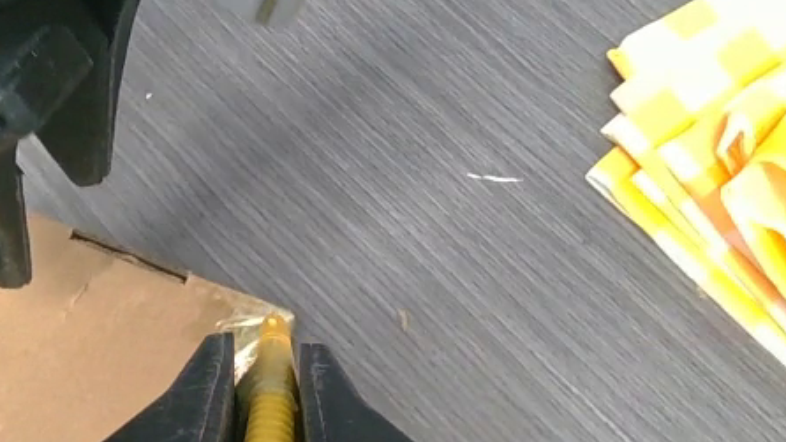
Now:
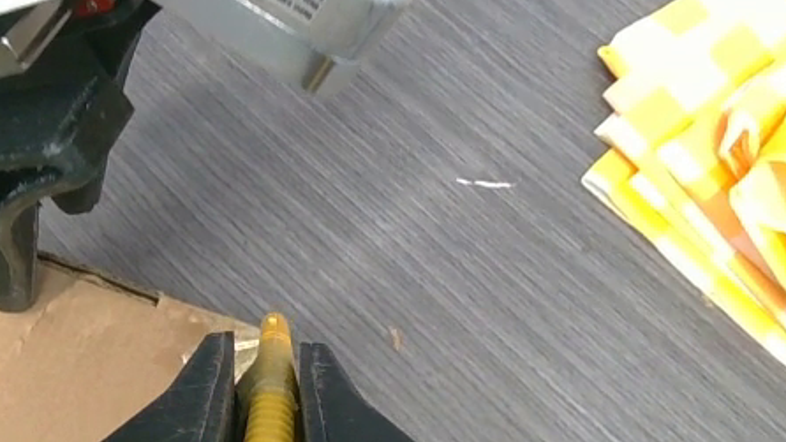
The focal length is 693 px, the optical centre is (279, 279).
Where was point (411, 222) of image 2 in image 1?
[422, 213]
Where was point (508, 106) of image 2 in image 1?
[519, 105]
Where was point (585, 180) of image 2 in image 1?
[590, 176]
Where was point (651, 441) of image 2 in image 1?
[638, 420]
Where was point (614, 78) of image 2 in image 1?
[621, 79]
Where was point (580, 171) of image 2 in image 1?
[585, 168]
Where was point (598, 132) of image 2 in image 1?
[604, 131]
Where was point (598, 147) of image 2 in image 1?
[603, 145]
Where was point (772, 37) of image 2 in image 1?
[780, 41]
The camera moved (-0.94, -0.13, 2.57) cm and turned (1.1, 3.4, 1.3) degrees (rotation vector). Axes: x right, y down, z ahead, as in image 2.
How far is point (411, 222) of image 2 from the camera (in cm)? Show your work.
Same point in image 1: (422, 213)
Lens distortion: small
Corrected for the turn = (422, 213) rotated by (-1.1, -3.4, -1.3) degrees = (378, 224)
Shift in x = 378 - 411 = -33 px
Pixels from centre = 378 - 279 = 99 px
Depth = (focal length * move right - pixels from centre * move ahead) / shift = (693 * (-0.94) - 99 * 2.57) / (-33) = (-651.42 - 254.43) / (-33) = -905.85 / (-33) = 27.4 cm
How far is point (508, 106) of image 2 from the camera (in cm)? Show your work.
Same point in image 1: (519, 105)
Lens distortion: small
Corrected for the turn = (519, 105) rotated by (-1.1, -3.4, -1.3) degrees = (469, 117)
Shift in x = 469 - 508 = -39 px
Pixels from centre = 469 - 279 = 190 px
Depth = (focal length * move right - pixels from centre * move ahead) / shift = (693 * (-0.94) - 190 * 2.57) / (-39) = (-651.42 - 488.3) / (-39) = -1139.72 / (-39) = 29.2 cm
